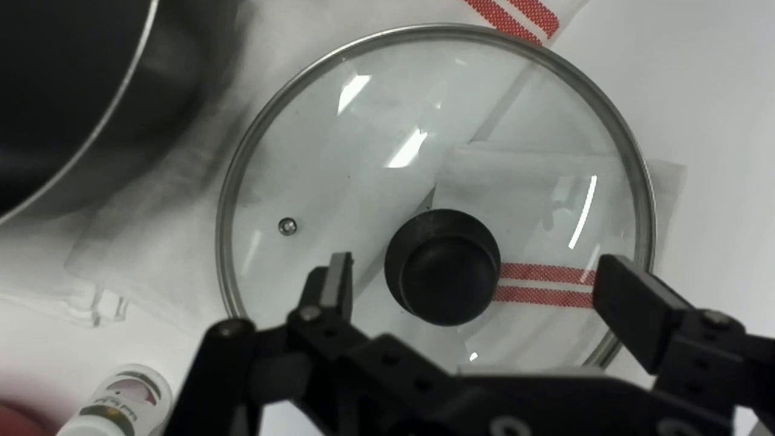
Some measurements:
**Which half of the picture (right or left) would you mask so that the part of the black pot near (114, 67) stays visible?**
Right

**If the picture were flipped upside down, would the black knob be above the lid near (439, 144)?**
Yes

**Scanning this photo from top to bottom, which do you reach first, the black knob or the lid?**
The lid

